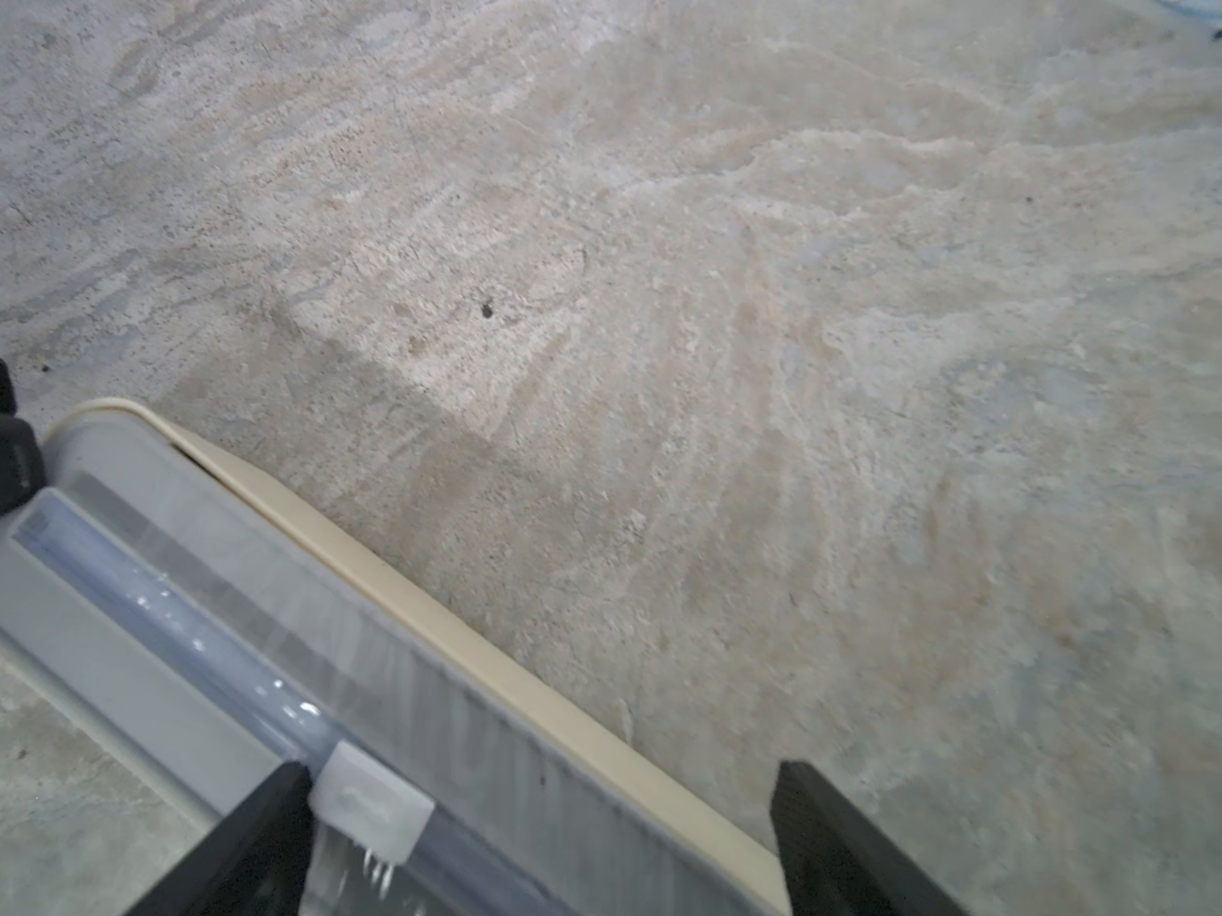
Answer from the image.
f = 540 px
Can you tell how far the white slider located at (371, 804) is from the camera in cm? Leave out the unit. 10.0
Let me know the length of the white slider located at (371, 804). In cm, please. Leave out the unit. 2.1
